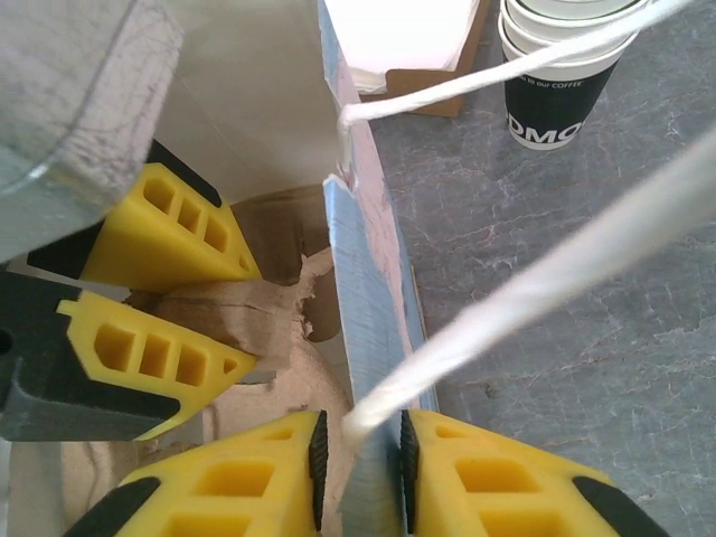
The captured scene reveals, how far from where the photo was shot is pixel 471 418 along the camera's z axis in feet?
1.035

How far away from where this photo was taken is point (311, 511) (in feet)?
0.241

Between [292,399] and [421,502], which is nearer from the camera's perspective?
[421,502]

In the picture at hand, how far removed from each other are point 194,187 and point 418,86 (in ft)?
0.960

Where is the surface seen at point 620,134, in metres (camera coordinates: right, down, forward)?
(0.219, -0.110, 0.368)

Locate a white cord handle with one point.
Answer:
(548, 275)

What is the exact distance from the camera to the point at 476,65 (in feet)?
1.408

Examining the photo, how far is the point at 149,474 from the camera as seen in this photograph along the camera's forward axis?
0.066 metres

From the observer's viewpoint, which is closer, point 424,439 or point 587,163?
point 424,439

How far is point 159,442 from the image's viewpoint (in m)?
0.160

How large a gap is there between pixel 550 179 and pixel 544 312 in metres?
0.117

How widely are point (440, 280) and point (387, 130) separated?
162 millimetres

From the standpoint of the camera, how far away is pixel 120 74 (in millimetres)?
57

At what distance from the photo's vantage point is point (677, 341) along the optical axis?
0.303 meters

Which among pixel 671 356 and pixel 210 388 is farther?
pixel 671 356

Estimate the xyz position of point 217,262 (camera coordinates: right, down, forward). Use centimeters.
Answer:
(-4.8, -0.1, 14.5)

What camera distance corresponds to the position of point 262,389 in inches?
6.48

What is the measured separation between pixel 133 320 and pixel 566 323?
301mm
